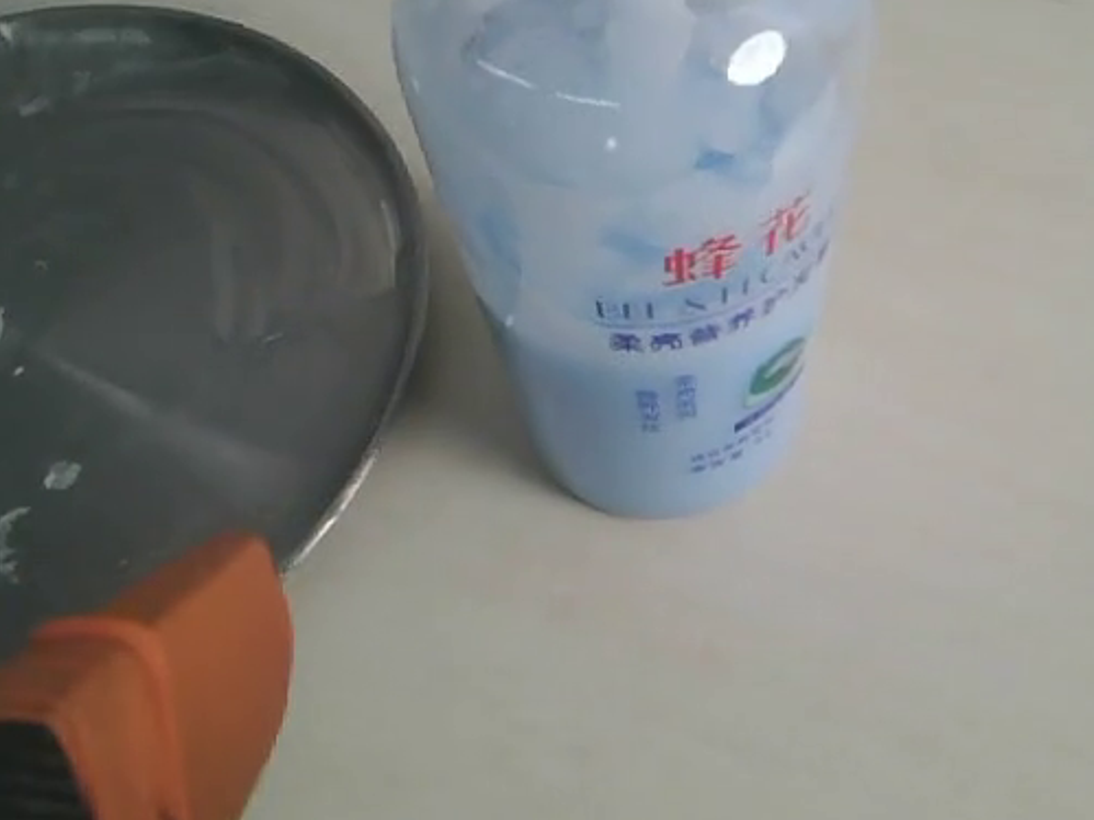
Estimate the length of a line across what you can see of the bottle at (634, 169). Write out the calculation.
Real size ≈ 7.8 cm
Opposite edges: (430, 169), (842, 169)
Size in the image = 842 - 430 = 412 px
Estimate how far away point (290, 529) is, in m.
0.32
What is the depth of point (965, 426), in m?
0.33
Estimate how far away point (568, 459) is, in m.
0.30
